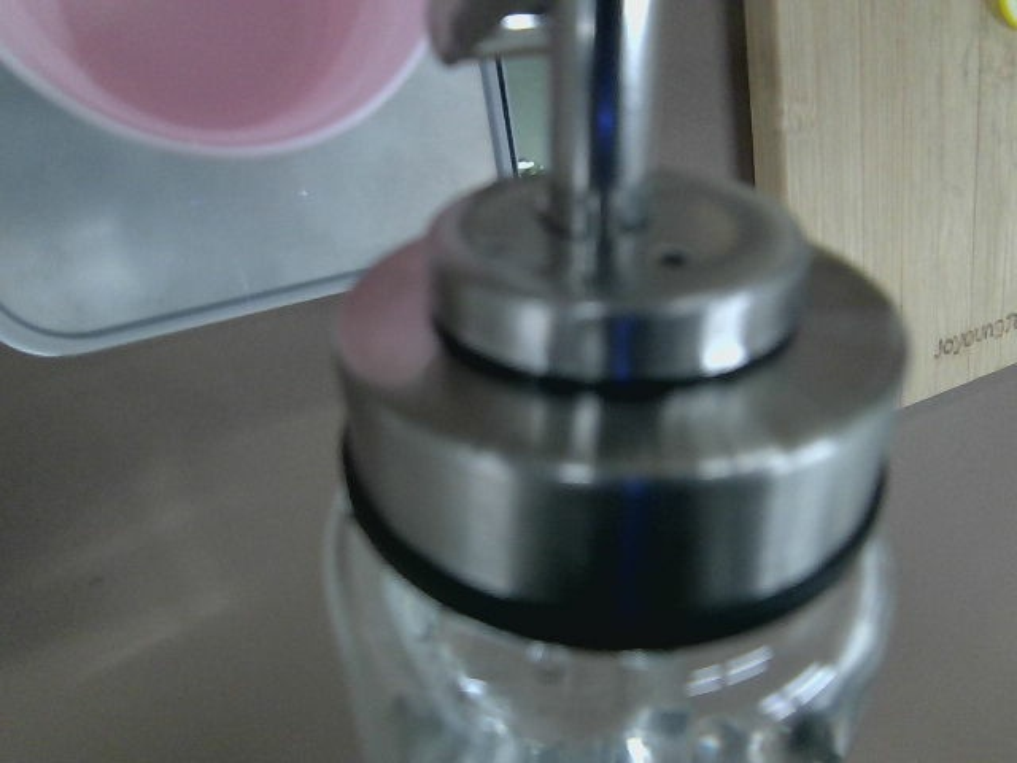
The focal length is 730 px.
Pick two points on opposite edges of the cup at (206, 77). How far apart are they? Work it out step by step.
Actual size: about 5.5 cm
Edges: (21, 77), (404, 77)
Apparent size = 404 - 21 = 383 px
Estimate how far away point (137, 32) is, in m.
0.17
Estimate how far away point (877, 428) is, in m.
0.35
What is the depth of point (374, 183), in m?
0.21
